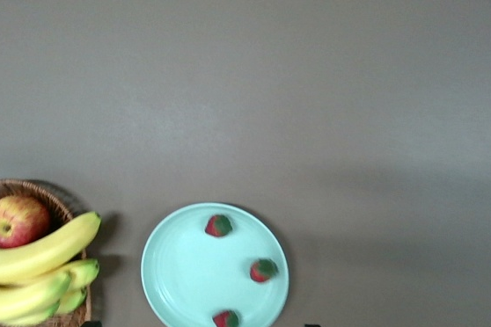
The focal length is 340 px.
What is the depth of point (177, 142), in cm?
45.3
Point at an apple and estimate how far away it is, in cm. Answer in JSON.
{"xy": [16, 221], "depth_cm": 42.9}
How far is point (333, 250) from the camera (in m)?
0.448
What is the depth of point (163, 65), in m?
0.436
